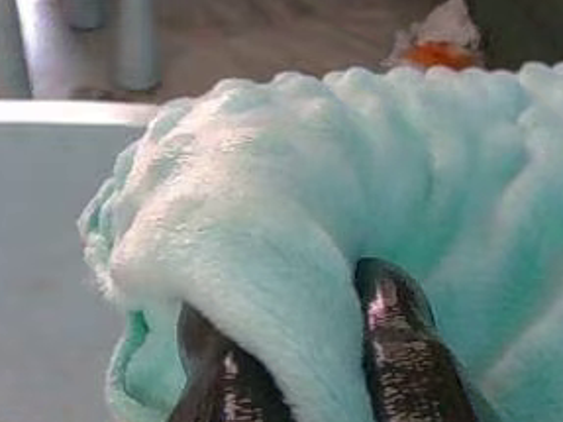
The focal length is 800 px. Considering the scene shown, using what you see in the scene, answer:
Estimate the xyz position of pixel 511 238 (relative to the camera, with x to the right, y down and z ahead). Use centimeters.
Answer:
(3.4, 0.4, 11.8)

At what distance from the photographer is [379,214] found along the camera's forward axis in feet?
0.37

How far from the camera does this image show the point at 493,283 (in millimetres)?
114

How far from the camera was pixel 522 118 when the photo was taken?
14.4 centimetres

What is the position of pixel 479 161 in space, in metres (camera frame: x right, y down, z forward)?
(0.032, -0.008, 0.130)

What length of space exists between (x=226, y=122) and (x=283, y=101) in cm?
1.2

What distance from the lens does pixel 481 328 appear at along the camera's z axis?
0.364 feet

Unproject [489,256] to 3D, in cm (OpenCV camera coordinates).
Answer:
(3.0, 0.7, 11.7)

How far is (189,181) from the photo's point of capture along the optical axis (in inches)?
3.83

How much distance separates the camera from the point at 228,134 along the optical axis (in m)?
0.11

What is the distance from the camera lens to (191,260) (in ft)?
0.26

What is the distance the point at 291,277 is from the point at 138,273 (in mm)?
22

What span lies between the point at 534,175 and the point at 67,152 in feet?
0.85

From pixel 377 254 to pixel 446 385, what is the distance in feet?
0.14

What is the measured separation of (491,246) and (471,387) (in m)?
0.05

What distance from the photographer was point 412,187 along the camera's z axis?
119 millimetres

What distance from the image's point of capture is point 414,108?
0.14 metres

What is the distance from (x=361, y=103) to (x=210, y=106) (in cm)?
2.5
